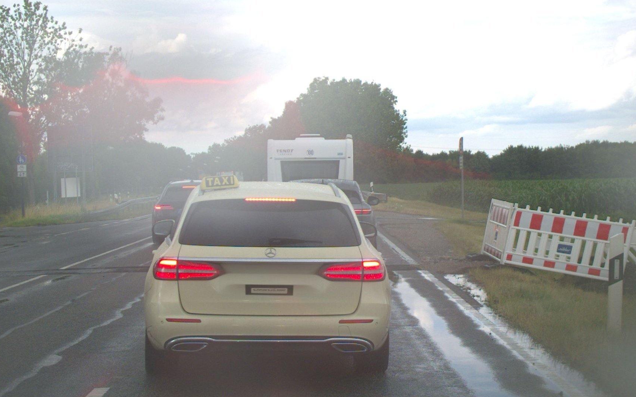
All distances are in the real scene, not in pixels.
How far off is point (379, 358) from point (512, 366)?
82.1 inches

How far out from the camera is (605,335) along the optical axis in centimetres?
1125

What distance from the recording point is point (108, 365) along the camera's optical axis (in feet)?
33.5

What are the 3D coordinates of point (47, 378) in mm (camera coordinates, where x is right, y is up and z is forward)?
(-2047, -1352, 9599)

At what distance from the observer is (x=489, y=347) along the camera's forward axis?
37.8 feet

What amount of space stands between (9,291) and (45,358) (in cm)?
692

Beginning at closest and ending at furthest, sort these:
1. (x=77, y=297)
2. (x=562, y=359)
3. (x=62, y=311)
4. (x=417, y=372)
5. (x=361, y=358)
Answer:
(x=361, y=358), (x=417, y=372), (x=562, y=359), (x=62, y=311), (x=77, y=297)

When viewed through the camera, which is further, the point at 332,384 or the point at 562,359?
the point at 562,359

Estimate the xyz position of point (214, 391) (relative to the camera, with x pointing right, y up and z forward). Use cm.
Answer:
(-70, -129, 855)

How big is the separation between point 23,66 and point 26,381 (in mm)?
67175

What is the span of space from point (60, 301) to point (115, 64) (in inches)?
2312

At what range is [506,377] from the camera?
386 inches

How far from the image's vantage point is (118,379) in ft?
29.5

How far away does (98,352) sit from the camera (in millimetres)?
11063

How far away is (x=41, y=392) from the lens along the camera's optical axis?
9113mm

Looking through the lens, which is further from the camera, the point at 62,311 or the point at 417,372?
the point at 62,311

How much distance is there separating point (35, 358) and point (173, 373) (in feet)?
8.59

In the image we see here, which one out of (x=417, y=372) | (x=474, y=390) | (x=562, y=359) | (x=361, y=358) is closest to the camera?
(x=361, y=358)

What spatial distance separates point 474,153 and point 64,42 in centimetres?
3489

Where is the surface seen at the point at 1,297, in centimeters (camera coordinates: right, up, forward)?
(-416, -130, 1671)

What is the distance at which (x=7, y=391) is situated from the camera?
912cm

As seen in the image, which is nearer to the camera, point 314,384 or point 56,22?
point 314,384

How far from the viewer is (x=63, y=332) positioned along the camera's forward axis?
12.5 m
